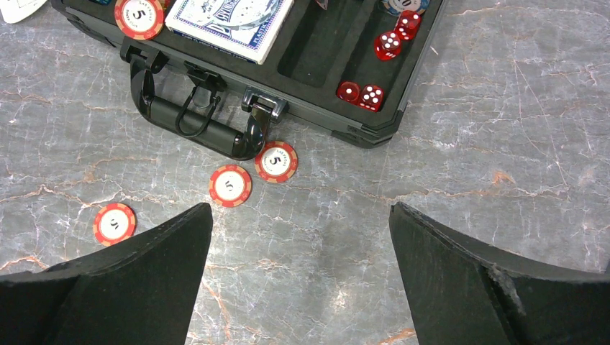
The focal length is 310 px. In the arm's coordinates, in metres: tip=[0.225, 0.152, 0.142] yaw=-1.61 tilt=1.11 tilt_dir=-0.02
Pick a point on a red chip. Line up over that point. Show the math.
Red chip: at (115, 218)
Spot straight below the gripper: (308, 224)
Gap right in the picture ≈ -0.179 m
Gap up in the picture ≈ 0.007 m
Picture right, in the arm's axes = (cos(yaw), sin(yaw)) = (cos(-1.61), sin(-1.61)) = (-0.039, -0.999)
Picture up, in the arm's axes = (-sin(yaw), cos(yaw)) = (0.999, -0.039)
Move = gap right · picture right + gap up · picture up = -0.179 · (-0.039, -0.999) + 0.007 · (0.999, -0.039) = (0.014, 0.179) m
Target = tip + move = (0.225, 0.152) + (0.014, 0.179) = (0.239, 0.331) m
Length of the move = √(0.014² + 0.179²) = 0.180 m
Lined up already (within 0.02 m)? 0.180 ≥ 0.02, so no
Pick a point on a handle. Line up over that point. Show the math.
Handle: at (240, 145)
Spot straight below the gripper: (308, 224)
Gap right in the picture ≈ -0.059 m
Gap up in the picture ≈ 0.069 m
Picture right, in the arm's axes = (cos(yaw), sin(yaw)) = (cos(-1.61), sin(-1.61)) = (-0.039, -0.999)
Picture up, in the arm's axes = (-sin(yaw), cos(yaw)) = (0.999, -0.039)
Move = gap right · picture right + gap up · picture up = -0.059 · (-0.039, -0.999) + 0.069 · (0.999, -0.039) = (0.071, 0.056) m
Target = tip + move = (0.225, 0.152) + (0.071, 0.056) = (0.296, 0.208) m
Length of the move = √(0.071² + 0.056²) = 0.090 m
Lined up already (within 0.02 m)? 0.090 ≥ 0.02, so no
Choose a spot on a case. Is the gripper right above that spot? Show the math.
Case: at (323, 53)
Spot straight below the gripper: (308, 224)
Gap right in the picture ≈ 0.015 m
Gap up in the picture ≈ 0.150 m
Picture right, in the arm's axes = (cos(yaw), sin(yaw)) = (cos(-1.61), sin(-1.61)) = (-0.039, -0.999)
Picture up, in the arm's axes = (-sin(yaw), cos(yaw)) = (0.999, -0.039)
Move = gap right · picture right + gap up · picture up = 0.015 · (-0.039, -0.999) + 0.150 · (0.999, -0.039) = (0.149, -0.021) m
Target = tip + move = (0.225, 0.152) + (0.149, -0.021) = (0.374, 0.131) m
Length of the move = √(0.149² + (-0.021)²) = 0.150 m
Lined up (within 0.02 m)? 0.150 ≥ 0.02, so no
